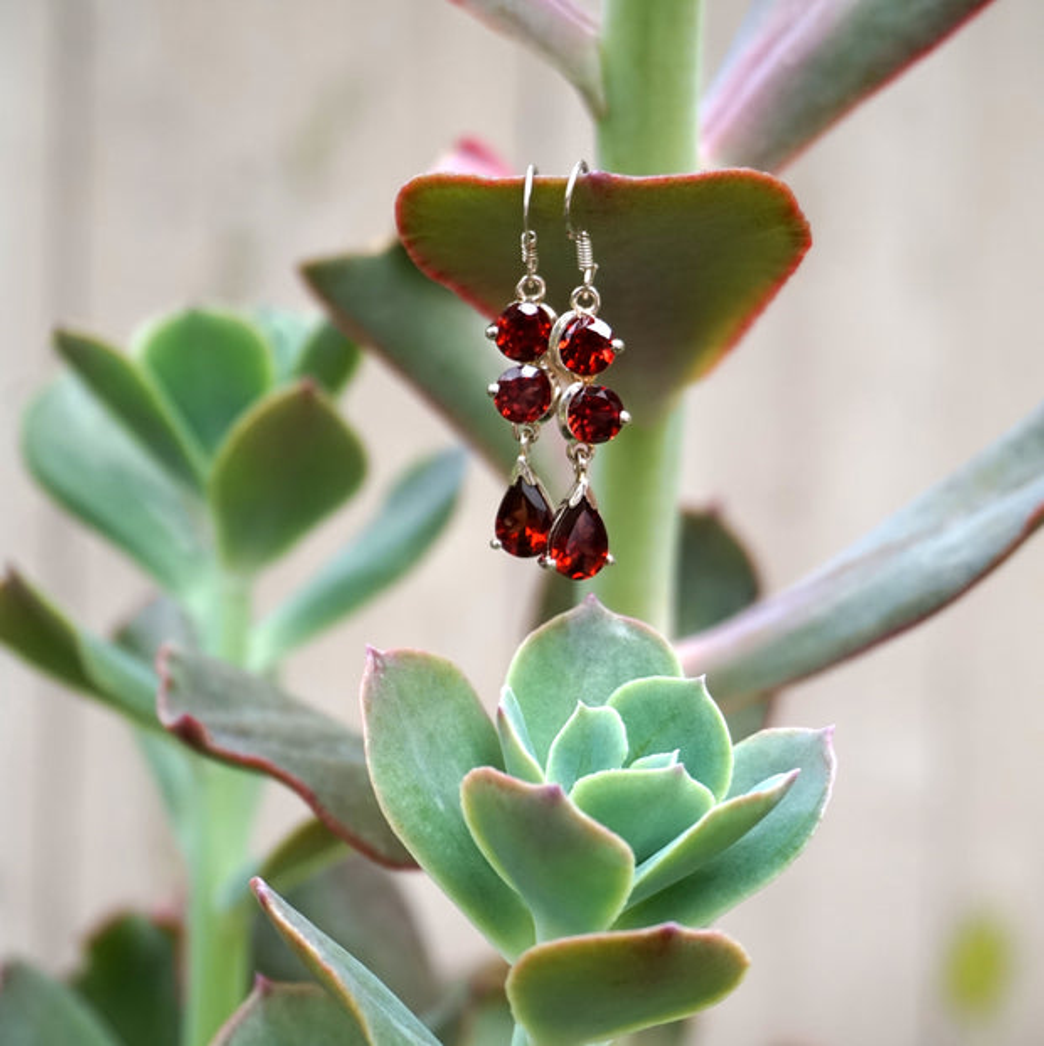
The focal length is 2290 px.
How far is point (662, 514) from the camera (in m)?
0.255
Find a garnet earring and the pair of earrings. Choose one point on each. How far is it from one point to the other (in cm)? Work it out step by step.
Garnet earring: at (581, 410), depth ~ 23.5 cm
Pair of earrings: at (561, 396), depth ~ 23.8 cm
Offset across the image ~ 0.3 cm
Depth offset = 23.8 - 23.5 = 0.3 cm
Straight-line distance = sqrt(offset across the image**2 + depth offset**2) = sqrt(0.3**2 + 0.3**2) = 0.4 cm
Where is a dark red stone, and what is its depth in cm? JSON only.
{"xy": [524, 519], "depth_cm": 23.9}
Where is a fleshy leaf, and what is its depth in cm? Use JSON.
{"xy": [640, 258], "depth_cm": 22.3}
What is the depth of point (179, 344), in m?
0.297
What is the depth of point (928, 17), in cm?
24.2
